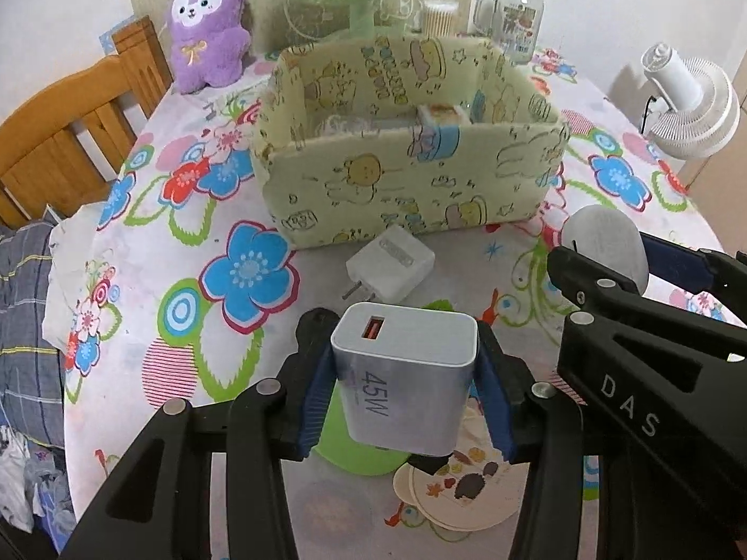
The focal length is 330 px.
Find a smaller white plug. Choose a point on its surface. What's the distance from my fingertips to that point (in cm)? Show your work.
Where the fingertips would meet: pixel (402, 325), depth: about 13.1 cm
Smaller white plug: pixel (390, 263), depth: about 21.2 cm
Ahead = object depth - fingertip depth = 21.2 - 13.1 = 8.1 cm
Right of the fingertips: about -0.8 cm
Down from the fingertips: about -2.0 cm
Distance = sqrt(ahead^2 + right^2 + down^2) = sqrt(8.1^2 + (-0.8)^2 + (-2.0)^2) = 8.4 cm
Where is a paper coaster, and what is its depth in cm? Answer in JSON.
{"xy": [452, 490], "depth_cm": 14.5}
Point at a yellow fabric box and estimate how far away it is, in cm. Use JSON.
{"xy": [400, 178], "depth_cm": 19.0}
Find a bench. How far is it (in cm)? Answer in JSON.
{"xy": [149, 294], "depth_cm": 21.5}
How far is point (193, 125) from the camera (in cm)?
34.8
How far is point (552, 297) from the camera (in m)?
0.23
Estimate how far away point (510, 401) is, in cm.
6.9
